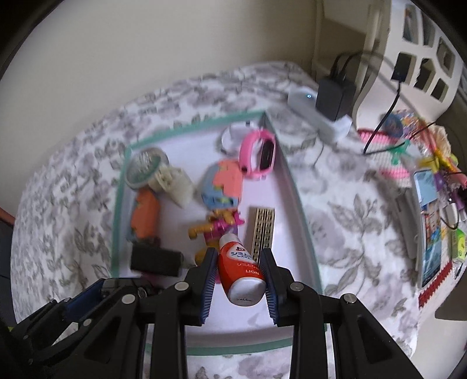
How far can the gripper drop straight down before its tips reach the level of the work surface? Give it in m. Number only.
0.067

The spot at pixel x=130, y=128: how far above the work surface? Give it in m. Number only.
0.000

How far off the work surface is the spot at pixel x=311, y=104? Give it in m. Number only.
0.027

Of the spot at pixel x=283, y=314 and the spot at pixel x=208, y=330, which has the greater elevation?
spot at pixel x=283, y=314

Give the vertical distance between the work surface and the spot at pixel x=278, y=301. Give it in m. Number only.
0.114

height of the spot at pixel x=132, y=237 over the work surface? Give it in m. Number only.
0.030

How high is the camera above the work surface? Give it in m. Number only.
0.199

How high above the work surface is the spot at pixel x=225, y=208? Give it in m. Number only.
0.027

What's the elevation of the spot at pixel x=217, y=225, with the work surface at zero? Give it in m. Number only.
0.029

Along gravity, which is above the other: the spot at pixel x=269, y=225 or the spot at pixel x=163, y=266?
spot at pixel x=163, y=266

